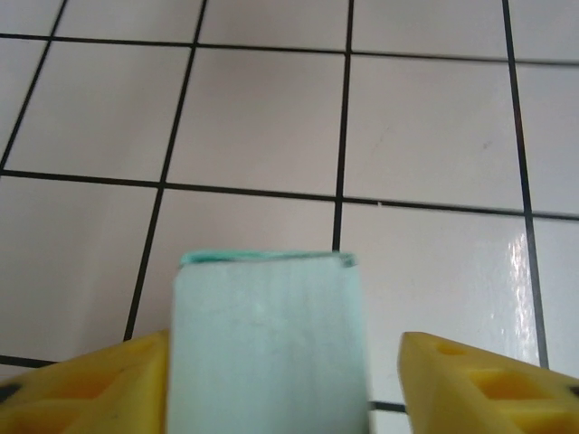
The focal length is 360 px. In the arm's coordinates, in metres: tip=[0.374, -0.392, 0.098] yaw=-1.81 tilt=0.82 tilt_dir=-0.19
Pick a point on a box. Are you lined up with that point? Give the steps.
Box: pixel (267, 344)
Going straight down, the gripper lands at: (293, 349)
Gap right in the picture ≈ -0.004 m
Gap up in the picture ≈ 0.001 m
Picture right, in the arm's axes = (cos(yaw), sin(yaw)) = (cos(-1.81), sin(-1.81)) = (-0.237, -0.972)
Picture up, in the arm's axes = (-sin(yaw), cos(yaw)) = (0.972, -0.237)
Move = gap right × picture right + gap up × picture up = -0.004 × (-0.237, -0.972) + 0.001 × (0.972, -0.237) = (0.002, 0.004) m
New position = tip + move = (0.374, -0.392) + (0.002, 0.004) = (0.376, -0.388) m
Length of the move = √(0.002² + 0.004²) = 0.004 m
Lined up (within 0.02 m)? 0.004 < 0.02, so yes
